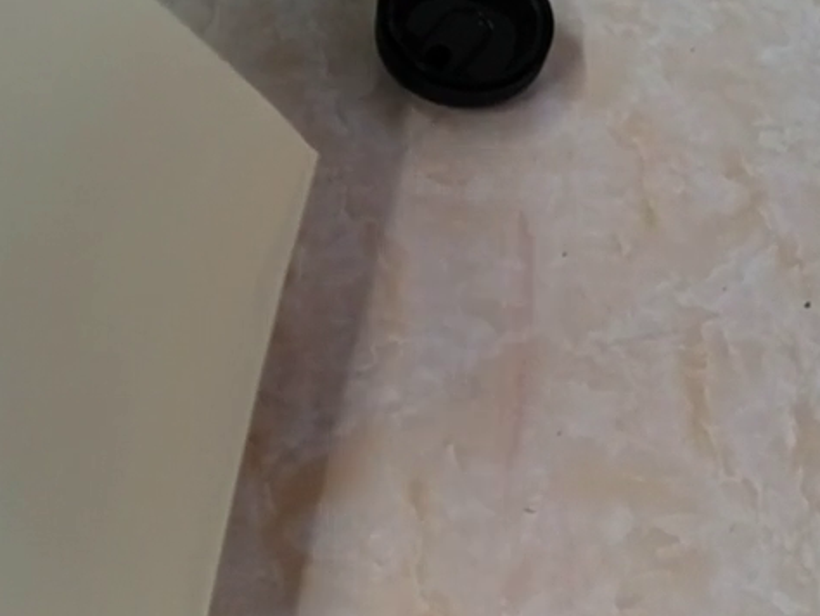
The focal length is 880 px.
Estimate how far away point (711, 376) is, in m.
0.397
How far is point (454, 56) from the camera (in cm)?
43.6
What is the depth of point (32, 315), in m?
0.236
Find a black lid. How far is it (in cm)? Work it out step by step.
Position in the image: (466, 28)
Edges: (376, 31), (552, 31)
Size in pixels = 552 - 376 = 176 px
True size: about 8.9 cm
Distance = focal length * true size / size in pixels = 880 * 8.9 / 176 = 44.5 cm
